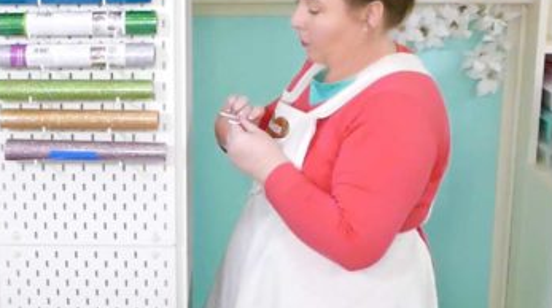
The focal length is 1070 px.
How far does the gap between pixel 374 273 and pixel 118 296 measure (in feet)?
1.78

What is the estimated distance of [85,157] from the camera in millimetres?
2070

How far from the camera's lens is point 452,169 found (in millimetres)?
3008

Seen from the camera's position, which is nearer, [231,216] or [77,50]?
[77,50]

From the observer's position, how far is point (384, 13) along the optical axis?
2032 millimetres

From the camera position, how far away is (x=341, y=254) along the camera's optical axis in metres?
1.90

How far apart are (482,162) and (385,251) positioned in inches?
43.4

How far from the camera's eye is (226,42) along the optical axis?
2903 mm

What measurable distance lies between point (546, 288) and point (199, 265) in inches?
37.9

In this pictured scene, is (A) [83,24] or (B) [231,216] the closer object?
(A) [83,24]

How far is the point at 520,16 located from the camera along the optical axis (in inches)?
113

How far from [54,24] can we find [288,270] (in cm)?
66

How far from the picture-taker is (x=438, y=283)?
10.1ft

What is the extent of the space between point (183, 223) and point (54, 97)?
1.21 feet

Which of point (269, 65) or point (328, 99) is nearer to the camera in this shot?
point (328, 99)

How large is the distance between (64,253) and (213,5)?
0.94 meters

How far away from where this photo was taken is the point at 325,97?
2.10 meters

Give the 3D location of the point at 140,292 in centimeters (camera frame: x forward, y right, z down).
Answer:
(221, -28, 29)

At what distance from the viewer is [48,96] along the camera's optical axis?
205cm

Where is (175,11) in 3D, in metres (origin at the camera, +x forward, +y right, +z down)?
(2.07, -0.19, -0.28)

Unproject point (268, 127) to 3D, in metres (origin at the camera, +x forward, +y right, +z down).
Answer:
(2.24, -0.02, -0.05)
